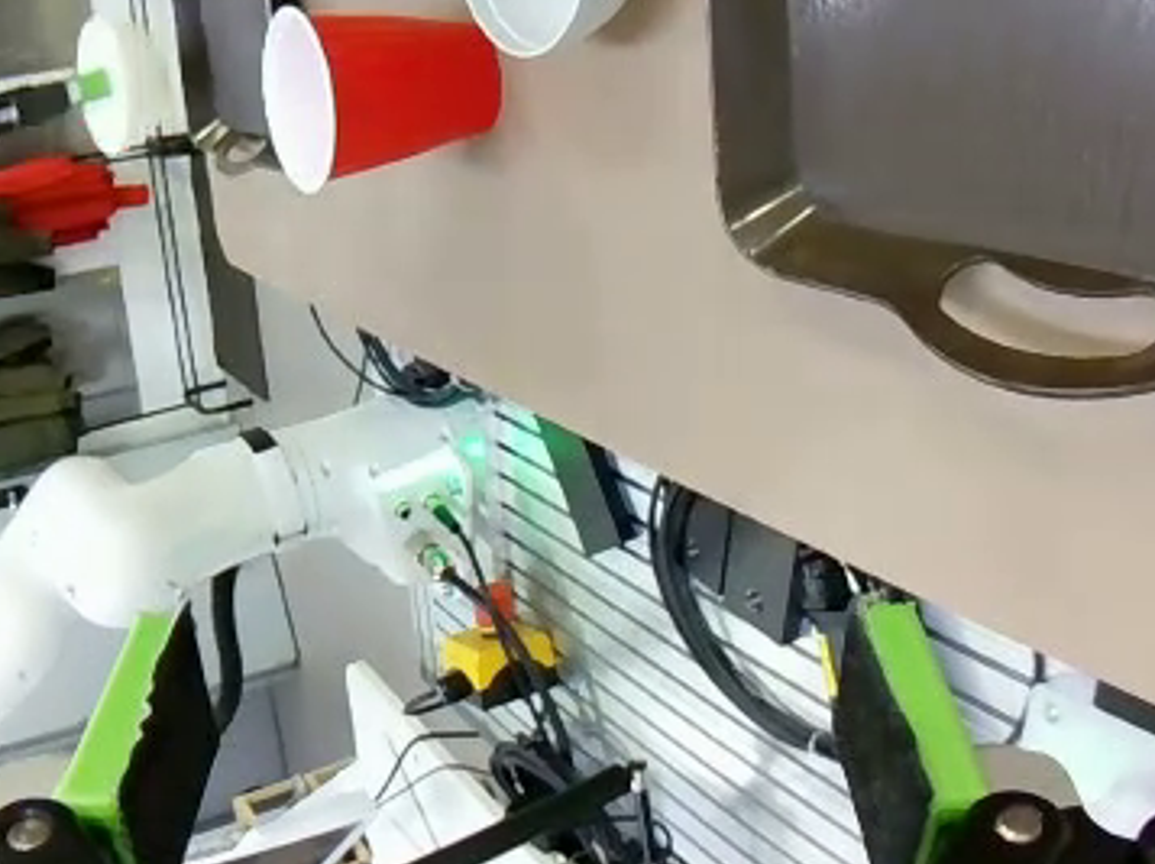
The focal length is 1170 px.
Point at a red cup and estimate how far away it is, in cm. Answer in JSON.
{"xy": [367, 95], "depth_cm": 57.0}
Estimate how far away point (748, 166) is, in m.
0.436
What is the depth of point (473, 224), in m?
0.681
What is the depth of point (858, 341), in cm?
43.1
